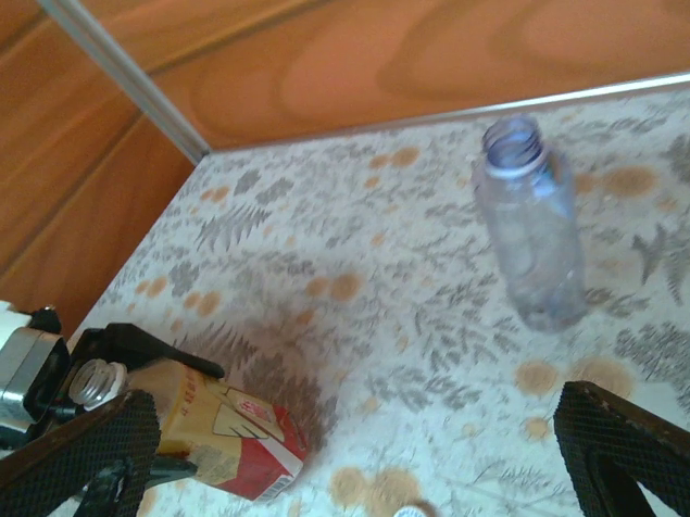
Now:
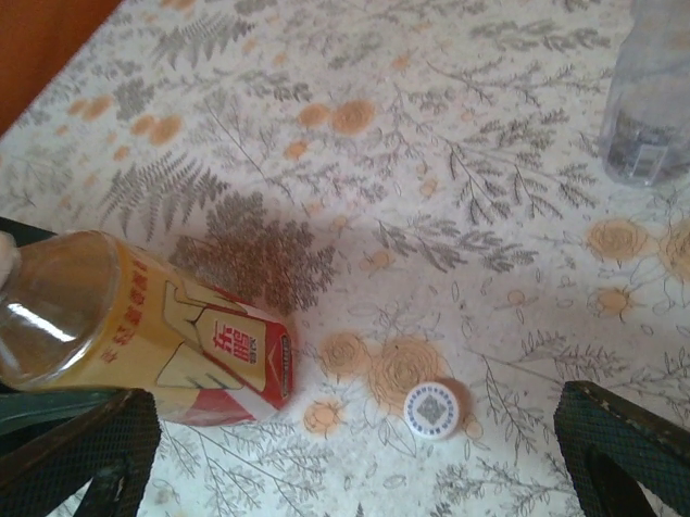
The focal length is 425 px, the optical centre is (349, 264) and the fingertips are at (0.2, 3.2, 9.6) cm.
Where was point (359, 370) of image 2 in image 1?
[359, 499]
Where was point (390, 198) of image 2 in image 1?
[375, 353]
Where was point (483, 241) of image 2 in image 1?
[442, 385]
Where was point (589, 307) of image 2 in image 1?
[520, 434]
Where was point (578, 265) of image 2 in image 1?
[511, 400]
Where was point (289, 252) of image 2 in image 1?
[304, 403]
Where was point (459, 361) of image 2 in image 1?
[431, 485]
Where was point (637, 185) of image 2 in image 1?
[547, 332]
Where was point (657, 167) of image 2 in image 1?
[559, 318]
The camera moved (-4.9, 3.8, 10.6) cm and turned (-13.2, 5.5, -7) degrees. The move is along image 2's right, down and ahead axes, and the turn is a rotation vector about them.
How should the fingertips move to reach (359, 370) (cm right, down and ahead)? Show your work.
In image 1: (359, 499)
Lens distortion: small
Corrected for the turn = (359, 499) rotated by (13.2, -5.5, 7) degrees = (298, 382)
Parallax in x = 298 - 359 = -61 px
Pixels from centre = 298 - 349 = -51 px
Depth = (focal length * move right - pixels from centre * move ahead) / parallax = (425 * (-4.9) - (-51) * 10.6) / (-61) = (-2082.5 - (-540.6)) / (-61) = -1541.9 / (-61) = 25.3 cm
Right of the camera = (x - centre x) * depth / focal length = (359 - 349) * 25.3 / 425 = 0.6 cm
Down from the camera = (y - centre y) * depth / focal length = (370 - 264) * 25.3 / 425 = 6.3 cm
Offset = (right, down, depth) - fingertips = (0.6, 6.3, 25.3) - (0.2, 3.2, 9.6) = (0.4, 3.1, 15.7) cm
Between the fingers? no
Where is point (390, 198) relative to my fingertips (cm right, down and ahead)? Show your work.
In image 1: (375, 353)
Lens distortion: small
Corrected for the turn = (375, 353) rotated by (13.2, -5.5, 7) degrees = (329, 254)
Parallax in x = 329 - 390 = -61 px
Pixels from centre = 329 - 349 = -20 px
Depth = (focal length * move right - pixels from centre * move ahead) / parallax = (425 * (-4.9) - (-20) * 10.6) / (-61) = (-2082.5 - (-212)) / (-61) = -1870.5 / (-61) = 30.7 cm
Right of the camera = (x - centre x) * depth / focal length = (390 - 349) * 30.7 / 425 = 3.0 cm
Down from the camera = (y - centre y) * depth / focal length = (198 - 264) * 30.7 / 425 = -4.8 cm
Offset = (right, down, depth) - fingertips = (3.0, -4.8, 30.7) - (0.2, 3.2, 9.6) = (2.8, -8.0, 21.1) cm
Between the fingers? no
